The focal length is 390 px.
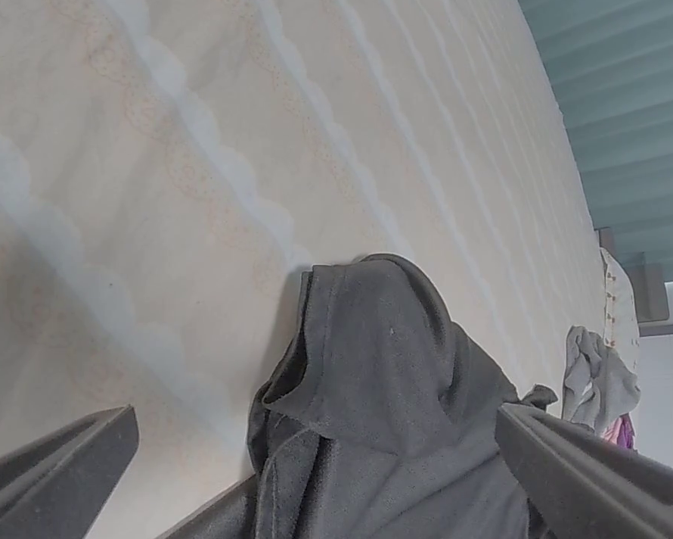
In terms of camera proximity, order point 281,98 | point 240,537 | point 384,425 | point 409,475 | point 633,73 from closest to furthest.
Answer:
point 240,537
point 281,98
point 384,425
point 409,475
point 633,73

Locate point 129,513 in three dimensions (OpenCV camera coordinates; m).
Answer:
(-0.071, 0.087, 0.116)

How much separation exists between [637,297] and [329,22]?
6.363 feet

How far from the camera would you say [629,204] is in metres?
1.476

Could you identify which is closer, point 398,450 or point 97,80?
point 97,80

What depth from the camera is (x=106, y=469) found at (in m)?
0.077

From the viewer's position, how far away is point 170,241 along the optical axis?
13.8 centimetres

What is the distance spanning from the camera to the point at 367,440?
19.9 cm

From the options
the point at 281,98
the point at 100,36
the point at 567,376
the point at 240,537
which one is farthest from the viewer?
the point at 567,376

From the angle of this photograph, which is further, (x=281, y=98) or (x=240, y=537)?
(x=281, y=98)

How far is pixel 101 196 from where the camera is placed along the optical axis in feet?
0.390

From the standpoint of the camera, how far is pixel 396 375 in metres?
0.214

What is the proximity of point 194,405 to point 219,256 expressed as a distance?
0.059 meters

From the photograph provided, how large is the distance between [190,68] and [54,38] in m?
0.057

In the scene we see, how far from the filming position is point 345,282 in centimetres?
19.5

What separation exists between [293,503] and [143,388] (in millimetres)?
90

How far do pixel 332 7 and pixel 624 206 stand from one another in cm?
180.6

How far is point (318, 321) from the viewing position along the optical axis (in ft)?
0.587

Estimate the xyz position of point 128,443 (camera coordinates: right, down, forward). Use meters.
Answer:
(-0.051, 0.045, 0.087)

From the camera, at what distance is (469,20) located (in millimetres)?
464

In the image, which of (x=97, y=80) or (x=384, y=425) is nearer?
(x=97, y=80)

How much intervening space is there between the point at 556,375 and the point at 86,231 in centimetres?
66.5

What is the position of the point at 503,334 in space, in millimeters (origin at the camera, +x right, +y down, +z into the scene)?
(173, 70, 391)
